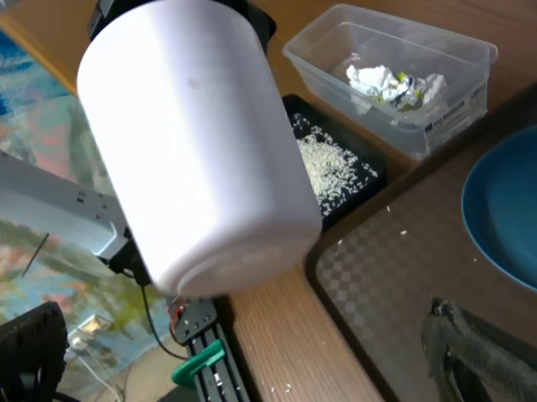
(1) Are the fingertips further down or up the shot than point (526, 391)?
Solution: up
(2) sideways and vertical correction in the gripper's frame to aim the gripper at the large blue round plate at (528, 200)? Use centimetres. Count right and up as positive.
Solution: (+30.8, -8.8)
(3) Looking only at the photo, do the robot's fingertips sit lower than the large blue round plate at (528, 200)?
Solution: yes
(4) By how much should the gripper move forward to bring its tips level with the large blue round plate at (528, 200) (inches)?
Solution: 10.9
